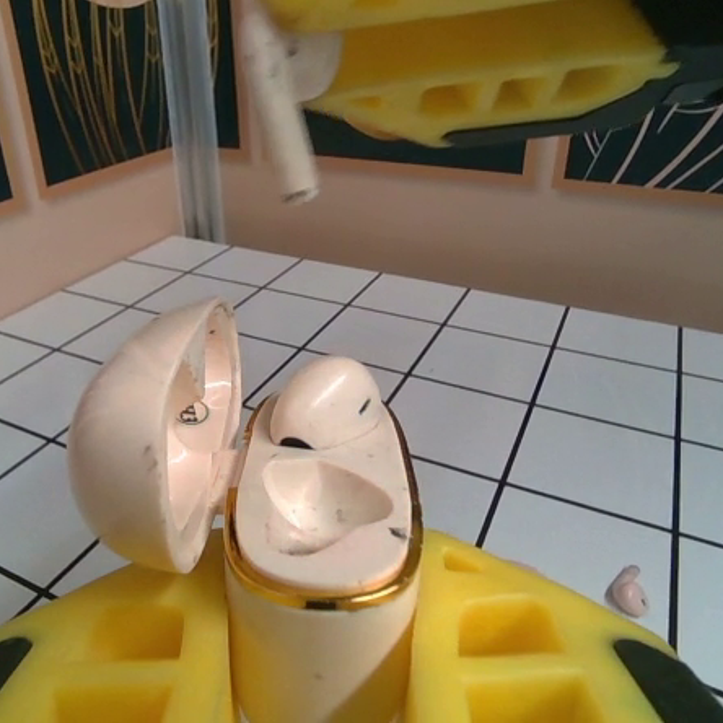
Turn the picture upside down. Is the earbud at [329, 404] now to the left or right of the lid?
left
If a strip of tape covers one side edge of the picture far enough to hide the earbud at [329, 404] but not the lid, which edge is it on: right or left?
right
